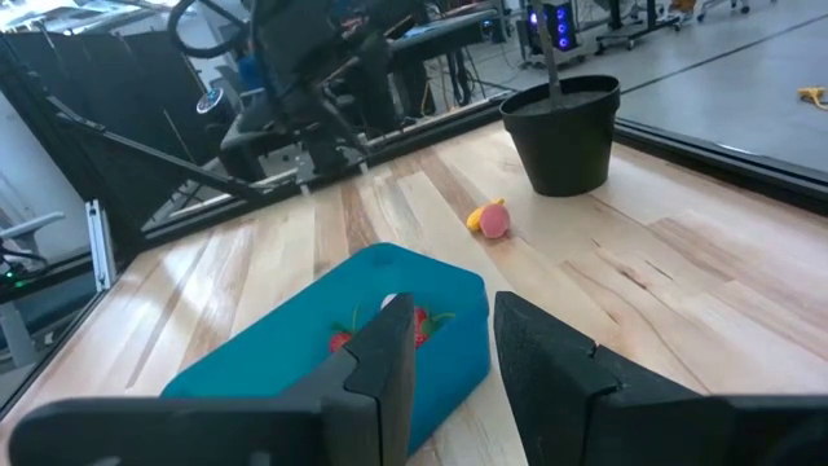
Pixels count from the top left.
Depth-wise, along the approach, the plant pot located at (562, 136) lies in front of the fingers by 0.321 m.
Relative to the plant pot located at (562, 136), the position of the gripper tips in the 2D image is lower.
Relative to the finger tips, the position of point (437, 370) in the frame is lower.
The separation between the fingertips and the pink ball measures 0.319 m.
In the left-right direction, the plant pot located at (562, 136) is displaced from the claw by 0.132 m right.
